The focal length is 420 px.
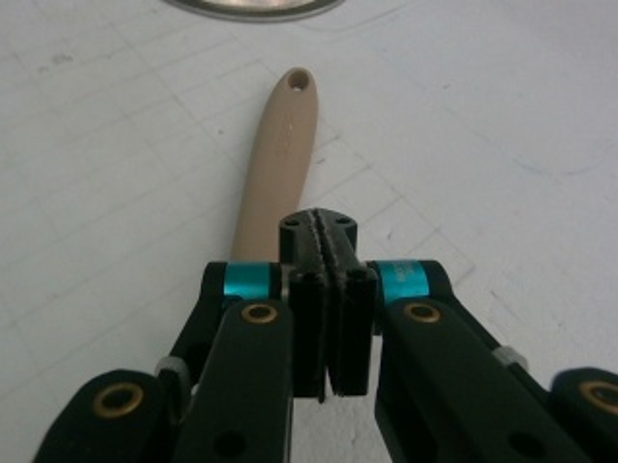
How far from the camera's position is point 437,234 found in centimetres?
17.3

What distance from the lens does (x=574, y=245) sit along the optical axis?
183mm

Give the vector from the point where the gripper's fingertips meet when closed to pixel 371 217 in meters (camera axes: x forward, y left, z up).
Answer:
(0.058, -0.026, 0.012)

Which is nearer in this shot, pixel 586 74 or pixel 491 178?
pixel 491 178

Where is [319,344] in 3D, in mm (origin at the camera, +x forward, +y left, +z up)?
(74, -2, -20)

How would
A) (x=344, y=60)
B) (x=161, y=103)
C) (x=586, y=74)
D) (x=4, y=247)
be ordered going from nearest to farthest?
(x=4, y=247)
(x=161, y=103)
(x=344, y=60)
(x=586, y=74)

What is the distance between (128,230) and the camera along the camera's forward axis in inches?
5.78

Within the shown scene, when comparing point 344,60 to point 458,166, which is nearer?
point 458,166

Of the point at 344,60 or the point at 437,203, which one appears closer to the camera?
the point at 437,203

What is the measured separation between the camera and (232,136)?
0.178 m

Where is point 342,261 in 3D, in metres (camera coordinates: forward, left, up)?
(0.076, -0.006, -0.005)

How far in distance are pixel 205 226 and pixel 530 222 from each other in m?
0.135

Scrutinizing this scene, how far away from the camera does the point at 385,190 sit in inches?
7.04

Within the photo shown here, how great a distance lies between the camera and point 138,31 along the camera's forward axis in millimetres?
199

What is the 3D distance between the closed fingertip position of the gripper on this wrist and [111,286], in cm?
7.0

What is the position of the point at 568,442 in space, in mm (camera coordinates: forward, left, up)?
(48, -28, -23)

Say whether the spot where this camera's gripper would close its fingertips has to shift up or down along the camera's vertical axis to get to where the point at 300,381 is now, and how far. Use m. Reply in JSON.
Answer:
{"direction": "down", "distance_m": 0.020}

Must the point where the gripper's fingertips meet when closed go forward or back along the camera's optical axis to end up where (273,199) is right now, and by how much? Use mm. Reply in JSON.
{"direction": "forward", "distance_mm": 41}

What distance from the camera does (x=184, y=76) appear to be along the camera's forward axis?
0.190 m

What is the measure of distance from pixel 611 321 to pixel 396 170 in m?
0.098

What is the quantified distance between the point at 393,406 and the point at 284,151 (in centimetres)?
11.7

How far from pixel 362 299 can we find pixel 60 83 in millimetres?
174

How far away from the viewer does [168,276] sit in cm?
14.1

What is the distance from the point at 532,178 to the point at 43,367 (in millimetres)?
207

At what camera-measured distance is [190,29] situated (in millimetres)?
207

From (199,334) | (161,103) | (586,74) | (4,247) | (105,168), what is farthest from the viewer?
(586,74)

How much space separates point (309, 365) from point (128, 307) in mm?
84
